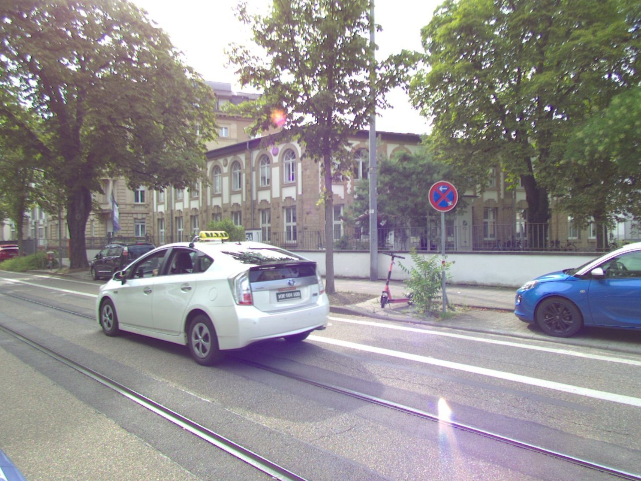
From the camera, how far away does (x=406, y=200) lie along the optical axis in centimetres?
1999

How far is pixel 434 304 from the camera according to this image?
8.64 metres

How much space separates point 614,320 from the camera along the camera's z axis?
242 inches

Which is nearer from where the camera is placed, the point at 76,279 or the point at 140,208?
the point at 76,279

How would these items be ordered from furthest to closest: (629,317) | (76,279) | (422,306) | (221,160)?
(221,160), (76,279), (422,306), (629,317)

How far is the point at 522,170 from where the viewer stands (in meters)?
18.7

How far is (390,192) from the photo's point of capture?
810 inches

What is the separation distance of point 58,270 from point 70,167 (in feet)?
25.9

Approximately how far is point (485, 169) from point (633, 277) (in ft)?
47.6

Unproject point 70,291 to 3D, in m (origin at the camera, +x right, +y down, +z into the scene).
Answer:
(-8.34, 1.67, 14.41)

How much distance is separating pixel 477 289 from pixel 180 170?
14.2 metres

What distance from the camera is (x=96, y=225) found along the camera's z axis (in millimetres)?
47340

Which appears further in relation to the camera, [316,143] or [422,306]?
[316,143]

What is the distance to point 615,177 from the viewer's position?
16.2 meters

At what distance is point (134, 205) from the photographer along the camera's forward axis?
1858 inches

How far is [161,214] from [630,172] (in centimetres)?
3366

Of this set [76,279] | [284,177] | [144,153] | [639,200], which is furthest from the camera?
[284,177]

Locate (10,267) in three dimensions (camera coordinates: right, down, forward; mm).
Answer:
(-21200, 1773, 29547)

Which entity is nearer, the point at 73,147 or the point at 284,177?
the point at 73,147

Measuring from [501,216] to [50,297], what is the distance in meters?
27.2

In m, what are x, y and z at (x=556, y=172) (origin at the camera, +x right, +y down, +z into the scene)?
(11.00, -3.06, 19.73)

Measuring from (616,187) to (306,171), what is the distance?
15.3 metres

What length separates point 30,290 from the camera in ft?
49.8
